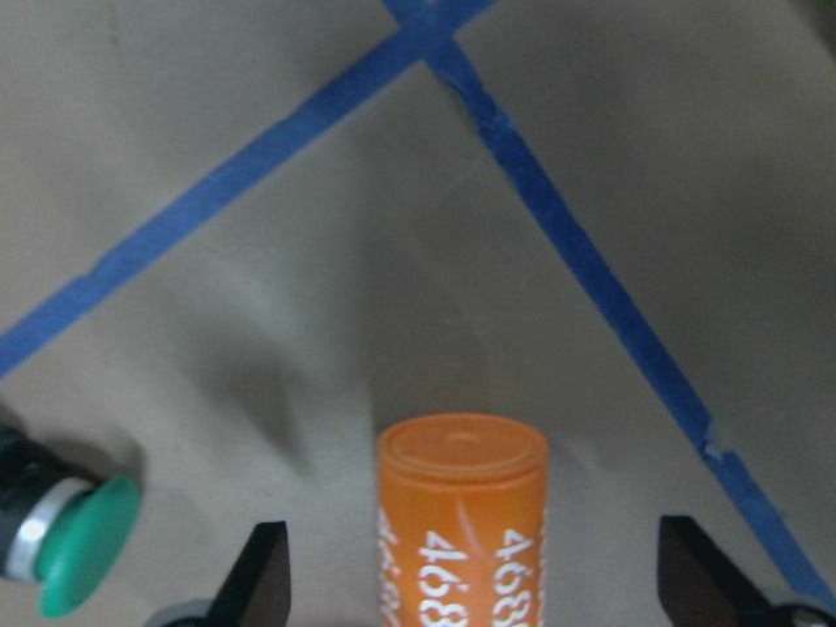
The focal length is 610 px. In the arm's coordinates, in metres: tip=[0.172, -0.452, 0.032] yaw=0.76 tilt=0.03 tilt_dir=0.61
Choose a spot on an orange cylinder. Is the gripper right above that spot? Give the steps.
Orange cylinder: pixel (460, 524)
Going straight down, the gripper lands at: (468, 533)
Error right in the picture ≈ -0.003 m
Error up in the picture ≈ 0.006 m
Picture right, in the arm's axes = (cos(yaw), sin(yaw)) = (cos(0.76), sin(0.76)) = (0.725, 0.689)
Picture up, in the arm's axes = (-sin(yaw), cos(yaw)) = (-0.689, 0.725)
Move = error right · picture right + error up · picture up = -0.003 · (0.725, 0.689) + 0.006 · (-0.689, 0.725) = (-0.006, 0.002) m
Goal = tip + move = (0.172, -0.452) + (-0.006, 0.002) = (0.166, -0.450) m
Length of the move = √((-0.006)² + 0.002²) = 0.006 m
Lined up (within 0.02 m)? 0.006 < 0.02, so yes
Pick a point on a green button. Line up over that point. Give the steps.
Green button: pixel (71, 544)
Going straight down, the gripper lands at: (468, 533)
Error right in the picture ≈ -0.104 m
Error up in the picture ≈ 0.001 m
Picture right, in the arm's axes = (cos(yaw), sin(yaw)) = (cos(0.76), sin(0.76)) = (0.725, 0.689)
Picture up, in the arm's axes = (-sin(yaw), cos(yaw)) = (-0.689, 0.725)
Move = error right · picture right + error up · picture up = -0.104 · (0.725, 0.689) + 0.001 · (-0.689, 0.725) = (-0.076, -0.071) m
Goal = tip + move = (0.172, -0.452) + (-0.076, -0.071) = (0.096, -0.523) m
Length of the move = √((-0.076)² + (-0.071)²) = 0.104 m
Already lined up (within 0.02 m)? 0.104 ≥ 0.02, so no
